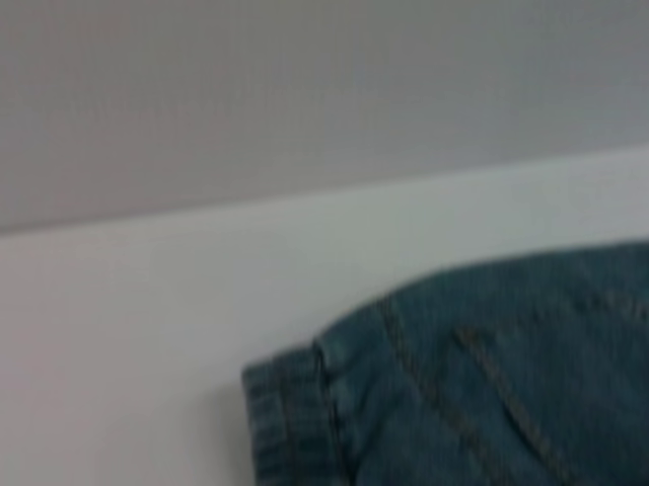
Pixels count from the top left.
measured depth of the surface at (43, 457) - 304 mm
the surface at (438, 371) camera range - 341 mm
3D distance between the surface at (464, 466) and the surface at (438, 371) - 59 mm
the surface at (67, 63) camera depth - 364 mm
